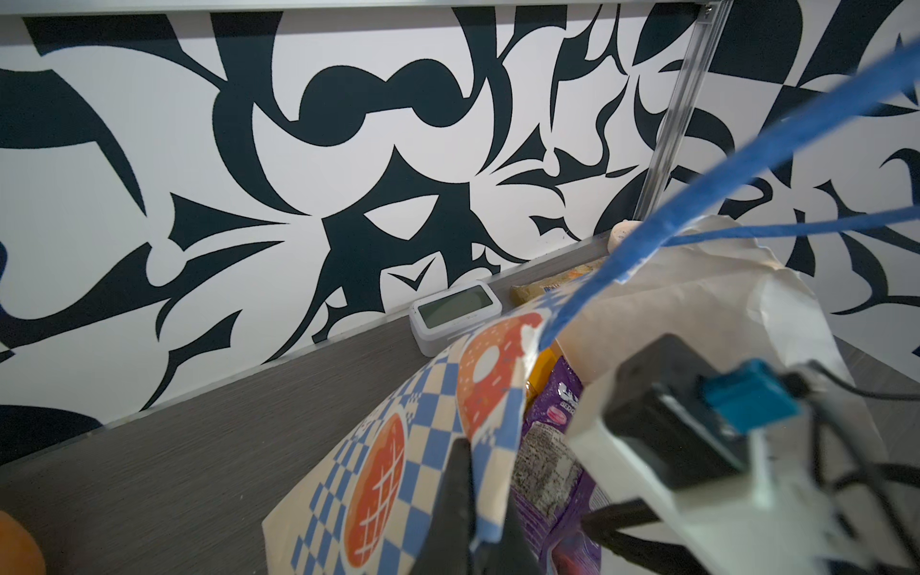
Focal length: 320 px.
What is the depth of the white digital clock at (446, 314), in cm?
51.1
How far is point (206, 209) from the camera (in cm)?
37.3
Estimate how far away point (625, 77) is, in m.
0.603
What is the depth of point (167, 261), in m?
0.380
